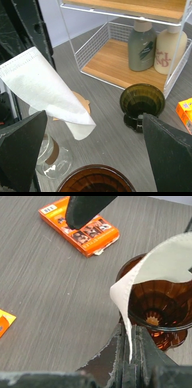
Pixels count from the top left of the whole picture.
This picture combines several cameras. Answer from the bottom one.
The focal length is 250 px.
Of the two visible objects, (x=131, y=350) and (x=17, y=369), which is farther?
(x=17, y=369)

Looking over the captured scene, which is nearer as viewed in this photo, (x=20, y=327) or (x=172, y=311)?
(x=172, y=311)

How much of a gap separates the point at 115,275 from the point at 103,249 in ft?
0.250

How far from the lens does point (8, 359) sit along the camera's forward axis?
17.12 inches

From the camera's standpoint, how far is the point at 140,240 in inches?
23.30

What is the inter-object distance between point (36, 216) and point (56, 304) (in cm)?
26.2

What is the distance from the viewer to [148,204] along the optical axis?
672mm

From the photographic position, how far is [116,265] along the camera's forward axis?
547mm

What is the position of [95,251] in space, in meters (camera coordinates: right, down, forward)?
(0.002, -0.090, 0.559)

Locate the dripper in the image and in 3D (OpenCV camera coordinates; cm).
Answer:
(165,298), at (9.2, 0.9, 31.2)

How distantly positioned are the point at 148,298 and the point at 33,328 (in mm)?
242

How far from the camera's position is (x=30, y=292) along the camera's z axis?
0.511m

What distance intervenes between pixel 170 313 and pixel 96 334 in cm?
18.3

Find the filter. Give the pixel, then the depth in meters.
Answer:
(167, 256), 0.119 meters

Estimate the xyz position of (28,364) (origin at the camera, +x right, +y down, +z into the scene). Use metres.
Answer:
(-0.111, 0.122, 0.428)

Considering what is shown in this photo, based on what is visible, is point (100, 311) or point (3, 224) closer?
point (100, 311)

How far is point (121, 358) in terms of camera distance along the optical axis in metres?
0.089

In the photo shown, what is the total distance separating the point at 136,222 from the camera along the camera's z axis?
2.057 feet

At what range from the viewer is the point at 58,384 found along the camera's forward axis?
0.110 ft
